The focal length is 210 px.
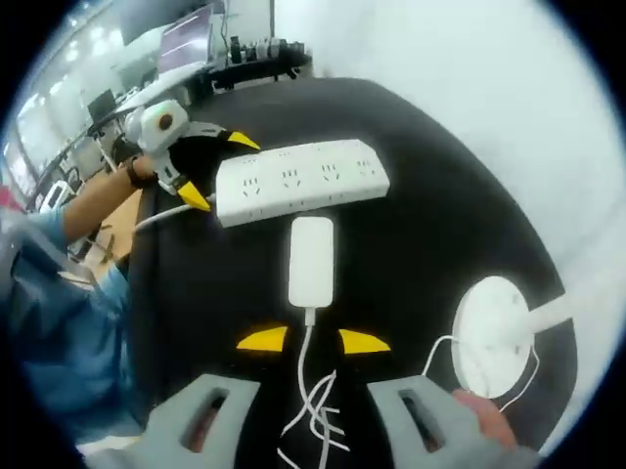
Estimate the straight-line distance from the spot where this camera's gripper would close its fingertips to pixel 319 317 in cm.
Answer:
4.9

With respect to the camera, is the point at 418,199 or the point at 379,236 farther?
the point at 418,199

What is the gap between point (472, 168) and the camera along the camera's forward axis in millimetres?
318

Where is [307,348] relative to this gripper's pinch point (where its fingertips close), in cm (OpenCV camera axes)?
(-1.7, 4.1, 3.0)

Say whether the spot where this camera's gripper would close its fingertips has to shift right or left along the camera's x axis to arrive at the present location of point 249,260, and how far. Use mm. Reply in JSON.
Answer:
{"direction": "left", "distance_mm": 76}

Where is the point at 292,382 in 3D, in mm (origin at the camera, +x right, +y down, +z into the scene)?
(-18, 122, 140)

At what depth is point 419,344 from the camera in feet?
0.514

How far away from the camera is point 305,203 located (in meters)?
0.223

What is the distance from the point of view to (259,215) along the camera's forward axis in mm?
218

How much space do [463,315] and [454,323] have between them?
0.042 feet

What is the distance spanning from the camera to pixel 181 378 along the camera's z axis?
0.130 meters

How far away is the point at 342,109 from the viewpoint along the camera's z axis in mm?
398

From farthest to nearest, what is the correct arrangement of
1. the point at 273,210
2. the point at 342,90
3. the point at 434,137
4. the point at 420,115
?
the point at 342,90 > the point at 420,115 > the point at 434,137 > the point at 273,210

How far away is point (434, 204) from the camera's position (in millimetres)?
250

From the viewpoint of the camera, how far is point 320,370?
0.147 m

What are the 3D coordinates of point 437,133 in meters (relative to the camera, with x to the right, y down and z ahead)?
(0.290, -0.242, 0.380)

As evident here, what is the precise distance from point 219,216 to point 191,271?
0.067 m

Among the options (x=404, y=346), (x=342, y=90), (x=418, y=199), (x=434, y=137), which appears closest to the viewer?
(x=404, y=346)

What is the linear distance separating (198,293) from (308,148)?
0.718ft

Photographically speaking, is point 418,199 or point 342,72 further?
point 342,72

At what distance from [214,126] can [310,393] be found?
0.342 metres

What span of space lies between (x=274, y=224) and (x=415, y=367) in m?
0.207

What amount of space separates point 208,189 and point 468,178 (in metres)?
0.435

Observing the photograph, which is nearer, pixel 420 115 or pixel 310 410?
pixel 310 410

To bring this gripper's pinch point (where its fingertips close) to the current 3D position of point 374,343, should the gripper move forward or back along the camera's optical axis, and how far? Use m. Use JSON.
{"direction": "back", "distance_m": 0.041}

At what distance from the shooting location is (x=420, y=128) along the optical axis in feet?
1.247

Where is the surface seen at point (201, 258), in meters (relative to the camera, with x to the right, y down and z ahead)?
(-0.123, 0.024, 0.199)
